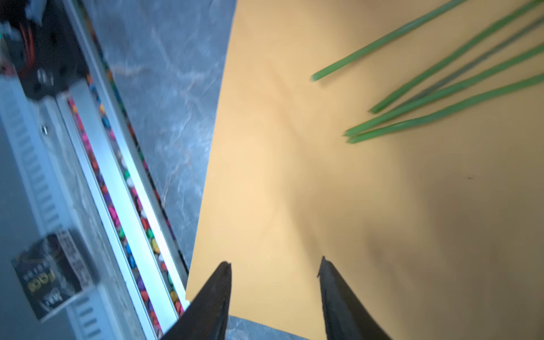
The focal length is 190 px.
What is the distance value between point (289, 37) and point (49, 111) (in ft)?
0.877

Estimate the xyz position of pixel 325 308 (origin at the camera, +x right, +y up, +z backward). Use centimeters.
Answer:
(2.3, -6.1, -8.6)

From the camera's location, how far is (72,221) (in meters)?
0.201

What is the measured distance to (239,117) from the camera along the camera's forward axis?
18.2cm

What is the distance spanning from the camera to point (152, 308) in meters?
0.196

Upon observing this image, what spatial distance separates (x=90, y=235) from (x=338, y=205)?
9.92 inches

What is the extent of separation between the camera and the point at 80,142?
0.679ft

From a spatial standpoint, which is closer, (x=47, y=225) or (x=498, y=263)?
(x=498, y=263)

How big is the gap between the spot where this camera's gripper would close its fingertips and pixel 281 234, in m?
0.080

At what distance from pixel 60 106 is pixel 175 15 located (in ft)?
0.522

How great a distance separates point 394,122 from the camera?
163 millimetres

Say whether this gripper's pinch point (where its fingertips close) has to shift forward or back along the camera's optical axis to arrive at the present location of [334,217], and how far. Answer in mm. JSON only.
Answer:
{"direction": "forward", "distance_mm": 74}

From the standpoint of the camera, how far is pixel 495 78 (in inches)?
6.05

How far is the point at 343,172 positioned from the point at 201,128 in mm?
139

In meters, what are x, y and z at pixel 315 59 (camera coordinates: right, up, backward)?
(0.037, 0.088, -0.173)

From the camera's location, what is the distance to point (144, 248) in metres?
0.195

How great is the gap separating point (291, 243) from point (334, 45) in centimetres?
17.1

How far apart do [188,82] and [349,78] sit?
0.504 ft

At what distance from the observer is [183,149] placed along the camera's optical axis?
18.9 cm

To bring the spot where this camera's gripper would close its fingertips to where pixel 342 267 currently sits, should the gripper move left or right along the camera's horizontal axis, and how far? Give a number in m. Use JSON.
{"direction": "right", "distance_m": 0.060}

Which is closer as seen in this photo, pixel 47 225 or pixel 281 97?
pixel 281 97

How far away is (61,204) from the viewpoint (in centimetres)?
20.3

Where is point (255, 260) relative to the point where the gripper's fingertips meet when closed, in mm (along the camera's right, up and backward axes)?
(-16, -33, -82)

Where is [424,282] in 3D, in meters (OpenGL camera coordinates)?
(0.124, -0.092, -0.157)
